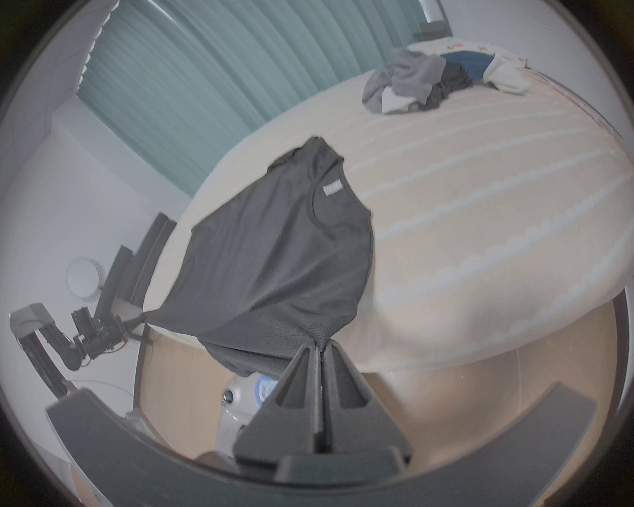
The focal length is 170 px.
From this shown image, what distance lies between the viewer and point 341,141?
361 mm

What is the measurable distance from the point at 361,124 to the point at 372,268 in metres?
0.388

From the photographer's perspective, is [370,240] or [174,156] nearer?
[370,240]

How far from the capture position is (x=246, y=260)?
282 millimetres

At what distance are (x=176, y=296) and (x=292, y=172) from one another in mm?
455

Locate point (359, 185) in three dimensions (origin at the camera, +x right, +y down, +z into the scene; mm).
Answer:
(69, -110, 262)

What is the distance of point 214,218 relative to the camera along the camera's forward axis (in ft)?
1.656

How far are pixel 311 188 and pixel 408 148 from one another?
0.190 m

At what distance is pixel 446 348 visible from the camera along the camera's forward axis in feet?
0.390

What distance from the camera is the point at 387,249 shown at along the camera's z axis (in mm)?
190

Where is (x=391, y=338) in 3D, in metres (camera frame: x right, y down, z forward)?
(0.073, 0.082, 0.148)

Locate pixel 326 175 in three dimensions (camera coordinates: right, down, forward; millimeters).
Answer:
(20, -149, 309)

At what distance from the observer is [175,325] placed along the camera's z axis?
30.6 centimetres

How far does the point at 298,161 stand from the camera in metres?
0.392

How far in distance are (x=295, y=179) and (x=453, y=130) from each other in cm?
33.4

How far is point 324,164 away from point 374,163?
4.07 inches

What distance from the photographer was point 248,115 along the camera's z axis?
1299 millimetres

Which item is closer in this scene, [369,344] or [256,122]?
[369,344]

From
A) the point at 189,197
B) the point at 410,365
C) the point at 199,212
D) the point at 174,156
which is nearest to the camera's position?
the point at 410,365

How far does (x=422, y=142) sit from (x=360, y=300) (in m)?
0.293

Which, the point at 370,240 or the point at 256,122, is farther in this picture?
the point at 256,122

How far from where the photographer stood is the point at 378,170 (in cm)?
25.8

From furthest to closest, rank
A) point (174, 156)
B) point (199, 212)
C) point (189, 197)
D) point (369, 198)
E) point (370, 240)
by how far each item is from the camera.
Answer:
1. point (189, 197)
2. point (174, 156)
3. point (199, 212)
4. point (369, 198)
5. point (370, 240)
